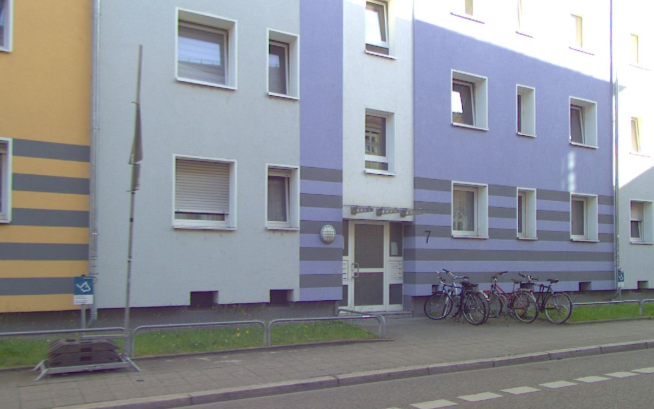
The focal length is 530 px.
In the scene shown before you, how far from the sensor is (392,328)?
10262 millimetres

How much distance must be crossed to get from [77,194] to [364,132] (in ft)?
26.6

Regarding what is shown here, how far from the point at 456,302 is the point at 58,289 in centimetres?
831

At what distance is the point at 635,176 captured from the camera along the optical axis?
18.0 meters

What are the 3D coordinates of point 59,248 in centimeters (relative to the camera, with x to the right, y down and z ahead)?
(-465, 73, 901)

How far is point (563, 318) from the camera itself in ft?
40.1

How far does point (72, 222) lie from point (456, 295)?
321 inches

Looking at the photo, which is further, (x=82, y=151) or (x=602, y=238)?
(x=602, y=238)

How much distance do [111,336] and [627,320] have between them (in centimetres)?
1103

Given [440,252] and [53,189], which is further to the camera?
[440,252]

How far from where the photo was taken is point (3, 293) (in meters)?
8.47

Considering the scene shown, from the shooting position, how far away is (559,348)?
908 cm

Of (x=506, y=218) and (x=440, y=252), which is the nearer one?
(x=440, y=252)

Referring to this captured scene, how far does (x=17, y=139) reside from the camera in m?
8.79

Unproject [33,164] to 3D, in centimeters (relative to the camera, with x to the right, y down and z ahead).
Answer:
(-499, -65, 889)

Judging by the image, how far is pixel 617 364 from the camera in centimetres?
772

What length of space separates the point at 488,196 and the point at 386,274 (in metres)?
3.67

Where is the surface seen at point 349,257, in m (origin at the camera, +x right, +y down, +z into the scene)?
(0.53, 1.20, 12.60)

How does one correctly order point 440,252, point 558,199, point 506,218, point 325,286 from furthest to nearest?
point 558,199
point 506,218
point 440,252
point 325,286

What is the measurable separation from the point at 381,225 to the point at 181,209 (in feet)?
16.3

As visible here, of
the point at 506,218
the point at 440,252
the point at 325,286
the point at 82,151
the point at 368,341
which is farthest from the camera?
the point at 506,218

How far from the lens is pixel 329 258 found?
11.8 m

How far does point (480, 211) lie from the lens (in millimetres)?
14381
